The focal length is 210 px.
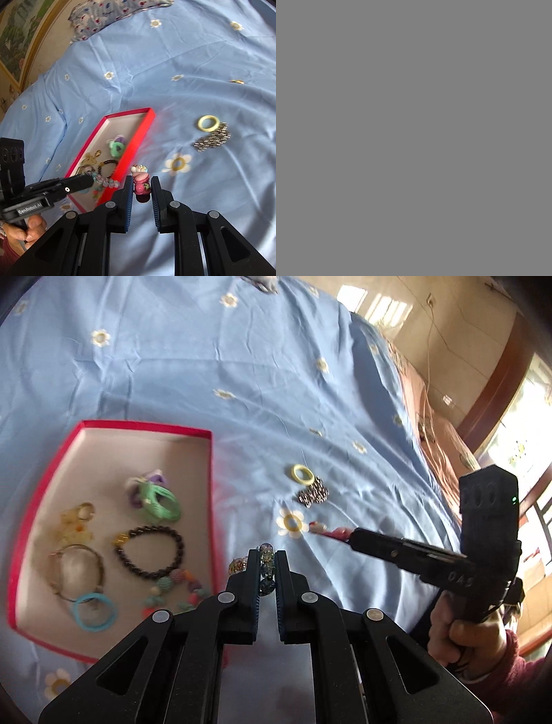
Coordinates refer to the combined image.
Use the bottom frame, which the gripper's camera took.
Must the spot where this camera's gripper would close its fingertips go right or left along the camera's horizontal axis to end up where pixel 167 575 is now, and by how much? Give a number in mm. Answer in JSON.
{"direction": "left", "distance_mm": 90}

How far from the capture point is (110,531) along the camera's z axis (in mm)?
174

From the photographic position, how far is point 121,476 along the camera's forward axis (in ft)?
0.708

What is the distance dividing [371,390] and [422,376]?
855mm

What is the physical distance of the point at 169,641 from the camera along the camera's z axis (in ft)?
0.191

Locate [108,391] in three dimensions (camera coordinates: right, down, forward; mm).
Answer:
(-321, -226, 299)

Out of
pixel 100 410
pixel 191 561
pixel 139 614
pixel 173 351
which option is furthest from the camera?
pixel 173 351

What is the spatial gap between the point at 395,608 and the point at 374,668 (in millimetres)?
233

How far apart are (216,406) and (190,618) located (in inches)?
14.66

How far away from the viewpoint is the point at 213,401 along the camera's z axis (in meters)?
0.369

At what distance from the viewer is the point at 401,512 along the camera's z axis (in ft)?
1.193

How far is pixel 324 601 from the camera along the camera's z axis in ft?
0.249

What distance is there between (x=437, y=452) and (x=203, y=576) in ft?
3.803

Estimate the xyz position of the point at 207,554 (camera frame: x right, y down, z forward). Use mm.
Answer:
(-58, 51, 201)

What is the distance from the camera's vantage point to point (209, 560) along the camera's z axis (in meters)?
0.197

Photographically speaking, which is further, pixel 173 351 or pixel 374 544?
pixel 173 351

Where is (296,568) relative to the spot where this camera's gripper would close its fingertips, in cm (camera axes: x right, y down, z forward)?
(3.2, 3.6, 8.8)

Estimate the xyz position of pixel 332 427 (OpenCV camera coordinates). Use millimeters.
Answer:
(166, -188, 491)

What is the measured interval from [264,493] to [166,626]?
9.03 inches

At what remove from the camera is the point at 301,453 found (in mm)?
354

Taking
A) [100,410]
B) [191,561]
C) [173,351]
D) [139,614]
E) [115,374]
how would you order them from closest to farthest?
[139,614] < [191,561] < [100,410] < [115,374] < [173,351]

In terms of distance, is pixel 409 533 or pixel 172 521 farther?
pixel 409 533

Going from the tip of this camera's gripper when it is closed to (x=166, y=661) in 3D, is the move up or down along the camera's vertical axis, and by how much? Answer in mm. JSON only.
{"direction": "down", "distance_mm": 19}

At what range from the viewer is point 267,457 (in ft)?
1.064

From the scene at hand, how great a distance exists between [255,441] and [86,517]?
266mm

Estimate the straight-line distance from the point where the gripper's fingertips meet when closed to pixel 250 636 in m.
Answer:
0.066

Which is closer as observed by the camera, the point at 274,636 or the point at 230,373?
the point at 274,636
